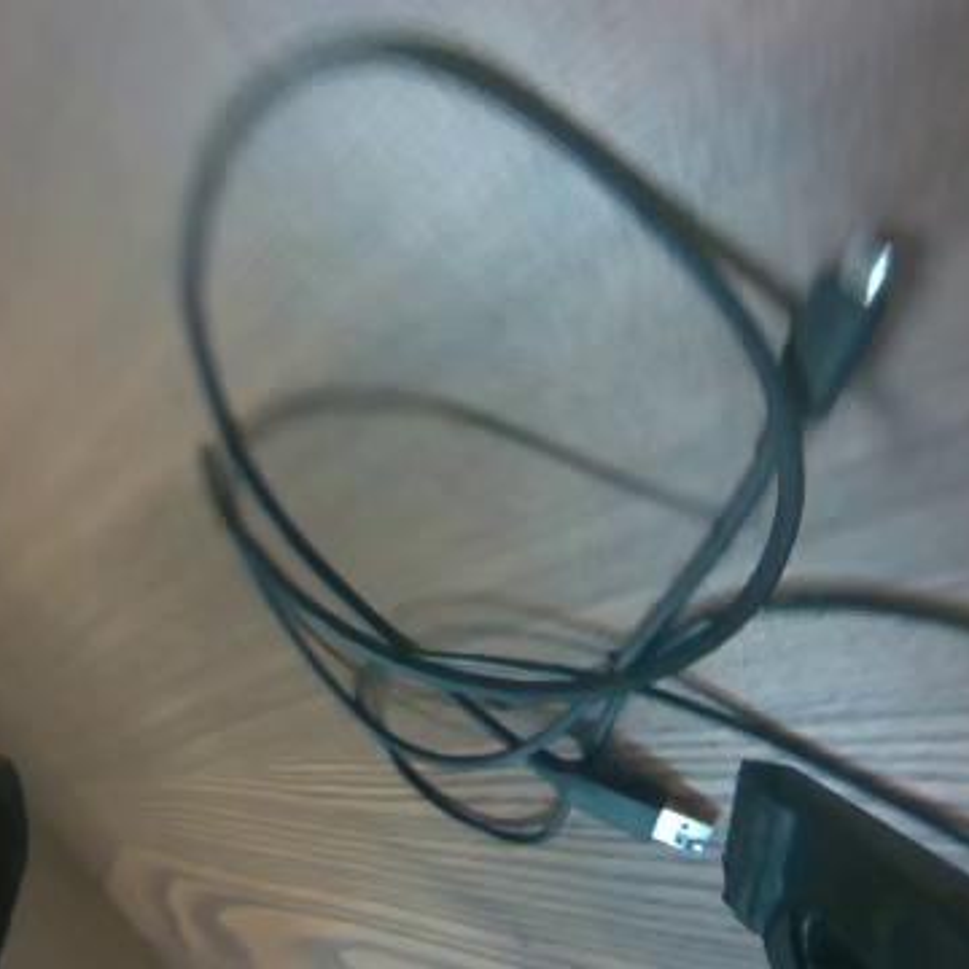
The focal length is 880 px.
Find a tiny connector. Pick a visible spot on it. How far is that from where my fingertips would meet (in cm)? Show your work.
Where the fingertips would meet: pixel (387, 803), depth ≈ 9.5 cm
Tiny connector: pixel (838, 321), depth ≈ 14.2 cm
Ahead = object depth − fingertip depth = 14.2 − 9.5 = 4.7 cm
Right of the fingertips ≈ 7.4 cm
Down from the fingertips ≈ -6.1 cm
Straight-line distance = √(ahead² + right² + down²) = √(4.7² + 7.4² + (-6.1)²) = 10.7 cm
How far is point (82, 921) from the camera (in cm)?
66.7
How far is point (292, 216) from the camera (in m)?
0.205
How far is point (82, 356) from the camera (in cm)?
29.6
